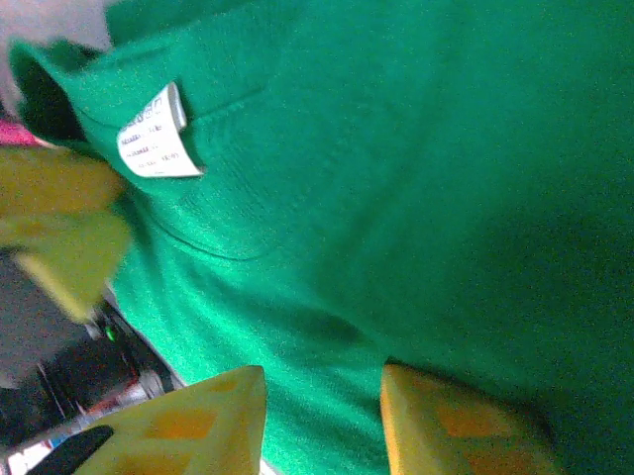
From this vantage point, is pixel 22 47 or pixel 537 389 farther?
pixel 22 47

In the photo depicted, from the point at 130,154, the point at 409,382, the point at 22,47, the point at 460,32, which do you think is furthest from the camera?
the point at 22,47

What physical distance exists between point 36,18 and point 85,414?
34.0cm

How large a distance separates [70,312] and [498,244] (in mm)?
135

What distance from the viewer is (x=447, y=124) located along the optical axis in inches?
2.44

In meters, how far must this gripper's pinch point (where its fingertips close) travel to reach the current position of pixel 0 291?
0.105

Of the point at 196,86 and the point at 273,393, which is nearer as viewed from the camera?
the point at 196,86

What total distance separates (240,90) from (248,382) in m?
0.059

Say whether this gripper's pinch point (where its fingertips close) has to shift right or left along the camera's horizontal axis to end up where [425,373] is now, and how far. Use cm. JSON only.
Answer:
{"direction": "right", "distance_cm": 2.0}

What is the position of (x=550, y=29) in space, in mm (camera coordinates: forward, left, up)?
(51, -31, 28)

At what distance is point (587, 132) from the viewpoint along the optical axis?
0.053 m

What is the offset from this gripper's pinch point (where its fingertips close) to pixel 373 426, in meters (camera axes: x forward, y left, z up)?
(0.001, -0.012, -0.010)

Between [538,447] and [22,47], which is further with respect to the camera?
[22,47]

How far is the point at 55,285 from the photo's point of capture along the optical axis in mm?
126

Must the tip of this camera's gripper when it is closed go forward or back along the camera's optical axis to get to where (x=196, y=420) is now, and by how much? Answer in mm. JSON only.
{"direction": "back", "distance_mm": 22}

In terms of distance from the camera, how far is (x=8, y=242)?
0.397 ft

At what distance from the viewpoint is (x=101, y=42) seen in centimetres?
18.7

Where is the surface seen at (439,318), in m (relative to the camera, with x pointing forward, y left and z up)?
(0.073, -0.023, -0.014)

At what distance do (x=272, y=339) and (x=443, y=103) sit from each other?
7.2 cm

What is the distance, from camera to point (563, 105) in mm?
53

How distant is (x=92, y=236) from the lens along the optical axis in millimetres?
139

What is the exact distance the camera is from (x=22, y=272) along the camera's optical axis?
0.119 meters

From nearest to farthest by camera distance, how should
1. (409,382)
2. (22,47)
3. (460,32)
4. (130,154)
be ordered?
(460,32) → (409,382) → (130,154) → (22,47)

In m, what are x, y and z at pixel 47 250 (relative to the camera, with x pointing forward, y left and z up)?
(0.123, 0.087, -0.003)

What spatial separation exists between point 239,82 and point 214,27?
0.011 metres

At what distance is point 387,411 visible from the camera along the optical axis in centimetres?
8.6

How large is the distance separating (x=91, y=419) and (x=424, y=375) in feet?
1.379
